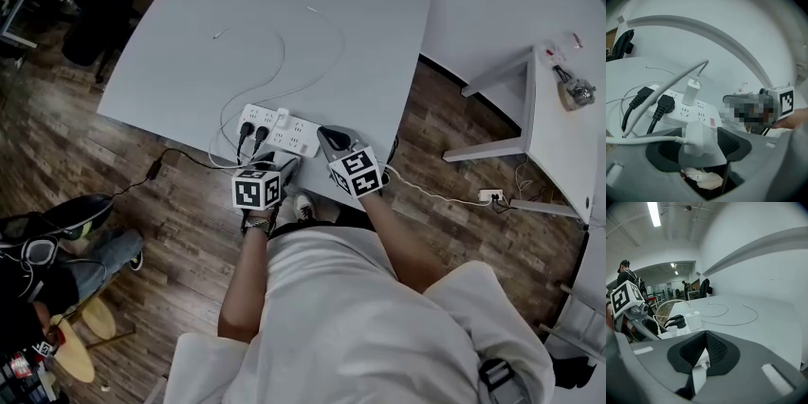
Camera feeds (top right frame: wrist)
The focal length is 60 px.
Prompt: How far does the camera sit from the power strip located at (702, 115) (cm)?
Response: about 15.7 centimeters

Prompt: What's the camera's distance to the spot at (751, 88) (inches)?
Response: about 46.6 inches

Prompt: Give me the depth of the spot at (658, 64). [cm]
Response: about 37.7 centimeters

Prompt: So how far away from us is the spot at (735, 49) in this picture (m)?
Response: about 0.799 meters

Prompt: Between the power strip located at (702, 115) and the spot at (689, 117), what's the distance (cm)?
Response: about 3.7 centimeters

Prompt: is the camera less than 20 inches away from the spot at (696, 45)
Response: no

